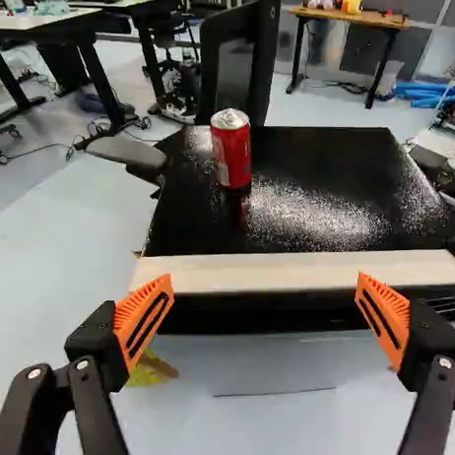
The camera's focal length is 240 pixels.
Operator: How wide is the red drink can @ x=231, y=150 from the gripper's point of view, in mm? Leave out the unit.
Robot: 55
Operator: Give me the depth of the red drink can @ x=231, y=150. [mm] Leave out the unit.
Robot: 331
Operator: What is the longest measurement of the red drink can @ x=231, y=150, in mm? Leave out the unit.
Robot: 115
